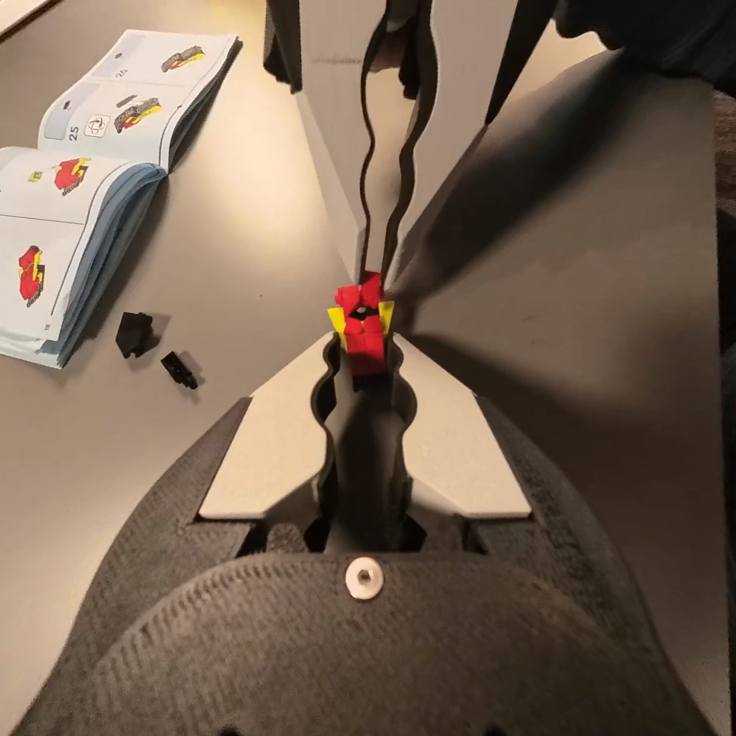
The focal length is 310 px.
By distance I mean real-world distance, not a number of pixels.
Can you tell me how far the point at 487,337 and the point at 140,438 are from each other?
175mm

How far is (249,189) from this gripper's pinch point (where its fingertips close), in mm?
125

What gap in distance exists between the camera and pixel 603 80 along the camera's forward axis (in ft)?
0.631

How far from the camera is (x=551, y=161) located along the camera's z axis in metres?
0.178

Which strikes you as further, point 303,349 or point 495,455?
point 303,349

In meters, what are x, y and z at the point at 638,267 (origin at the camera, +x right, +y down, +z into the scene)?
(0.136, -0.050, 0.155)

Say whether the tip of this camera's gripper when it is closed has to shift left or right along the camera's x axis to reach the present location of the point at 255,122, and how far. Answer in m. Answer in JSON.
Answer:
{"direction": "left", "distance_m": 0.075}

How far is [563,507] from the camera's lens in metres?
0.065

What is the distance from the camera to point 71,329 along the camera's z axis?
16.4 cm

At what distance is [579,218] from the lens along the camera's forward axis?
16.6 cm

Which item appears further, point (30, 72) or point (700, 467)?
point (30, 72)

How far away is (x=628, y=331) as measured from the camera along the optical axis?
0.479 ft

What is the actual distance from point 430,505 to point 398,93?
0.822 ft

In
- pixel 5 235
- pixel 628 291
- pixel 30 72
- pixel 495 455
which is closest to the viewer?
pixel 495 455

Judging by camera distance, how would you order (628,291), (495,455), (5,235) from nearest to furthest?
(495,455) < (628,291) < (5,235)

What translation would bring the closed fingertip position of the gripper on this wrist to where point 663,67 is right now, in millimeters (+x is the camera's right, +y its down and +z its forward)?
(177, -165, 34)

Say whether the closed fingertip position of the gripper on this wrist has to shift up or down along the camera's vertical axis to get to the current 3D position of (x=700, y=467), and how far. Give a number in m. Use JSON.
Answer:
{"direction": "down", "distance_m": 0.056}

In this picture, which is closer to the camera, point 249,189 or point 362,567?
point 362,567

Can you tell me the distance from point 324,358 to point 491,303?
0.093m

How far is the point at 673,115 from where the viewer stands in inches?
7.10

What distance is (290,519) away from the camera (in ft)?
0.217

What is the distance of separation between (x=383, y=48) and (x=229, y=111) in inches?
5.41

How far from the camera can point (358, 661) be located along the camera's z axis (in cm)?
4.2

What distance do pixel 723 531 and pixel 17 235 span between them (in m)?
0.362

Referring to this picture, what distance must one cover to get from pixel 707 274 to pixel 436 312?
0.133 m

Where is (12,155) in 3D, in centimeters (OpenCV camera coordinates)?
(-21.6, -12.9, 18.7)

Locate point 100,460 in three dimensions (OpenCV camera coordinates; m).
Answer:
(-0.127, 0.044, 0.147)
